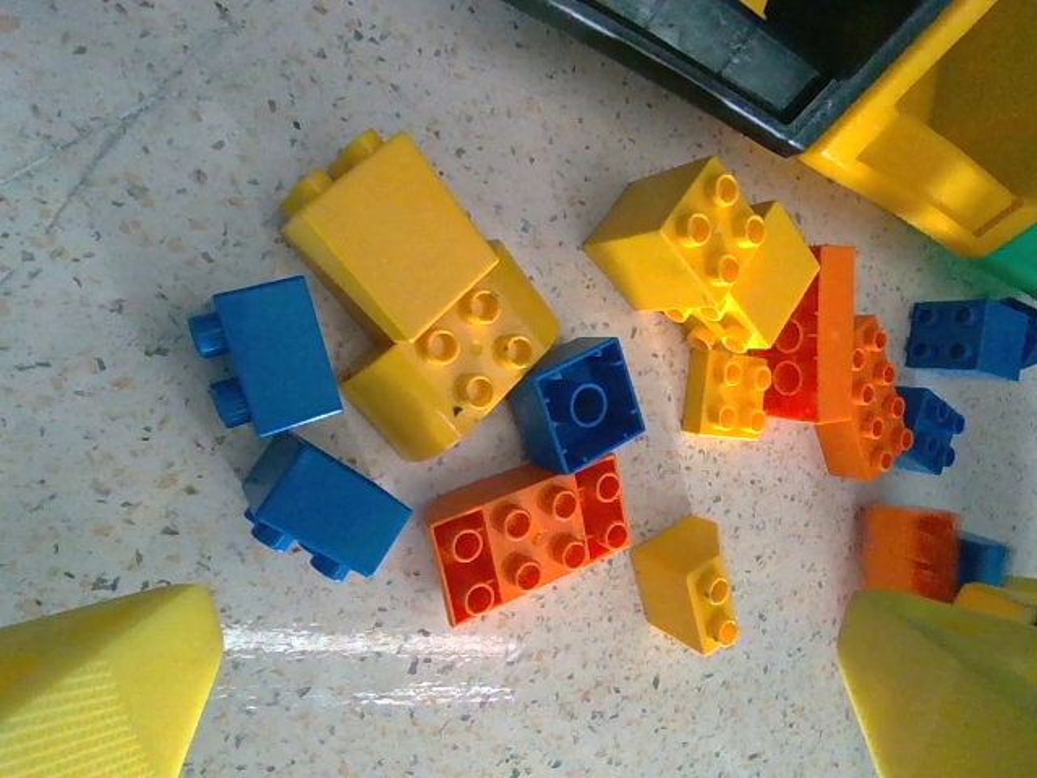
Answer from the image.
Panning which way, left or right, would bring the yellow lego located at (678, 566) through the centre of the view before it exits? right
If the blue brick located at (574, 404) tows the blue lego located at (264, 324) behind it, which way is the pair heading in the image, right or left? right
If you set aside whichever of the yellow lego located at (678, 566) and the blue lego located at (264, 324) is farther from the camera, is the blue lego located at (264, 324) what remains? yes
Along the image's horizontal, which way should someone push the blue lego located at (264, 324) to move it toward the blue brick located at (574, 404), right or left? right
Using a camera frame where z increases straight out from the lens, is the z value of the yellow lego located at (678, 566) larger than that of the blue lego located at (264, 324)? yes
